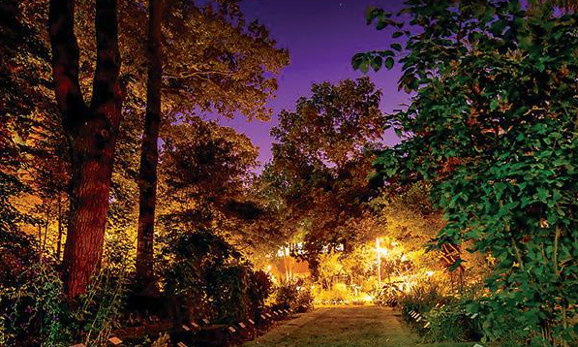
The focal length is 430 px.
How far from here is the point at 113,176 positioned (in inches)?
472

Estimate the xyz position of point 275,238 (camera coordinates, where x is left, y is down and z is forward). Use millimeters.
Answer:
(676, 3251, 21170)

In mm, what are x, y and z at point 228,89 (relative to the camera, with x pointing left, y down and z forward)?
(2306, -3152, 16286)

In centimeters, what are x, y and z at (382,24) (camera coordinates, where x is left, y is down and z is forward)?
(-66, -105, 307)

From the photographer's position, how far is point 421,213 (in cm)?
1546

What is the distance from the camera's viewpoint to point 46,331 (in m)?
4.82

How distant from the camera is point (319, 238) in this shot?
28.5 m

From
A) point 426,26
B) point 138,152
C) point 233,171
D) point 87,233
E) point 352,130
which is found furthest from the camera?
point 352,130

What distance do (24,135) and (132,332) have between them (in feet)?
18.1

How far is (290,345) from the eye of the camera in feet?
28.1

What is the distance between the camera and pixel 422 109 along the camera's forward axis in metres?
3.18

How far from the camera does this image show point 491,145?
3.20m

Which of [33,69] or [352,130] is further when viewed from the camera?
[352,130]

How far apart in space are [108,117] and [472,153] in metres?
5.90

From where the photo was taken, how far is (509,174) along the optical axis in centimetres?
271

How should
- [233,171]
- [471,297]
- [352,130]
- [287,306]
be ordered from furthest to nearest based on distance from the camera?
[352,130] > [233,171] > [287,306] > [471,297]

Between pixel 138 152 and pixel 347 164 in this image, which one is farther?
pixel 347 164

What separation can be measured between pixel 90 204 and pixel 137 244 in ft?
12.9

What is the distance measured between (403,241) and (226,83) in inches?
379

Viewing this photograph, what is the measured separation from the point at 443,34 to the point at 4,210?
8.07m

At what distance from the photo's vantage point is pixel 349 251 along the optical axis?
28351 millimetres

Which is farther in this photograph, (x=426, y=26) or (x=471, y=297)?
(x=471, y=297)

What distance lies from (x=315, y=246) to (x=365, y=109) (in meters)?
9.82
